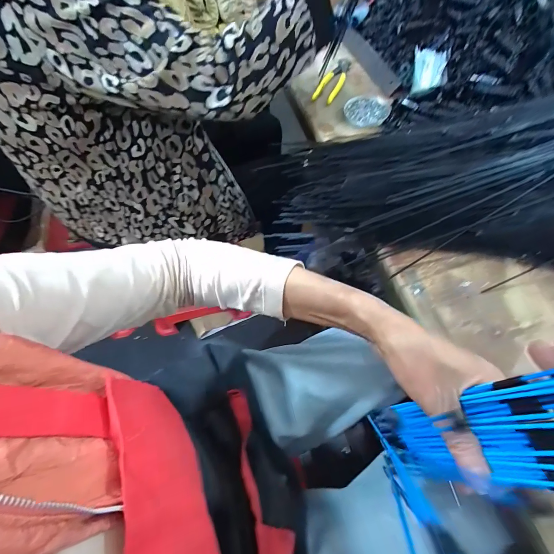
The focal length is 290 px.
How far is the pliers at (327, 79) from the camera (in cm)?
64.5
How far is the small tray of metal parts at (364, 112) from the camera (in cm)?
58.4
